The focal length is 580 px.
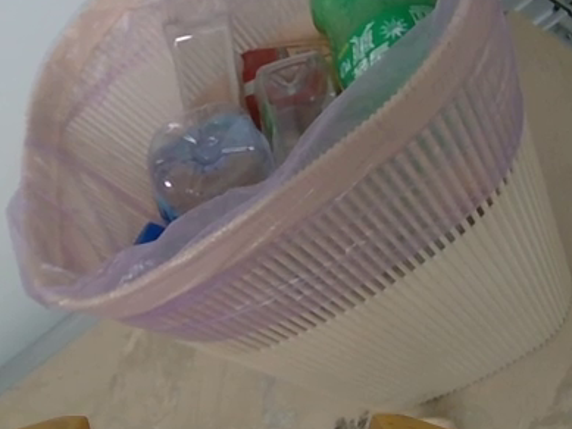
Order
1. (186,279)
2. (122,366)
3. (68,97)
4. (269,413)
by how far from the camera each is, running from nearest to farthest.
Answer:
(186,279) < (68,97) < (269,413) < (122,366)

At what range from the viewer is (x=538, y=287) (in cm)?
35.3

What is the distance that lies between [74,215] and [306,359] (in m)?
0.157

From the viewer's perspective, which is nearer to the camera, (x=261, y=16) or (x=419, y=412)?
(x=261, y=16)

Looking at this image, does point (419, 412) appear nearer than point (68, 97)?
No

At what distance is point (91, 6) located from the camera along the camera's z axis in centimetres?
37.6

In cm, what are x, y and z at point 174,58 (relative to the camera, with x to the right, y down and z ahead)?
(-7.9, -11.1, 40.7)

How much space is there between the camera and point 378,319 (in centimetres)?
29.0

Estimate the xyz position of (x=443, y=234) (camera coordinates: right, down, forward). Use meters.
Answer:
(0.066, 0.009, 0.255)

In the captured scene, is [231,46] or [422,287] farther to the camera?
[231,46]

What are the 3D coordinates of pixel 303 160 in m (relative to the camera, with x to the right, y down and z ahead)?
(0.006, -0.019, 0.205)

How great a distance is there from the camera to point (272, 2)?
0.393 m

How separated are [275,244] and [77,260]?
0.131 meters

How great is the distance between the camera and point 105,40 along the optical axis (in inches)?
15.15

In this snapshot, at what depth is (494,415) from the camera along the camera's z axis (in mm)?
416

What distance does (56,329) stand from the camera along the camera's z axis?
0.741 m

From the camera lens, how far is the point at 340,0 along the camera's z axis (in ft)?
1.008

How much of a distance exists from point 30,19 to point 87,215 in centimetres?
28.3

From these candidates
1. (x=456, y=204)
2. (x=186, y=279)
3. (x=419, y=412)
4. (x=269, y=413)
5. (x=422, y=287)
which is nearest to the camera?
(x=186, y=279)

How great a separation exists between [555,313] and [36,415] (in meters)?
0.584

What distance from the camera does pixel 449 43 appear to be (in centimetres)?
19.4

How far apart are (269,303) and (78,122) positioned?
0.675 ft

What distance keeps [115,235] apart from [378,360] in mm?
173
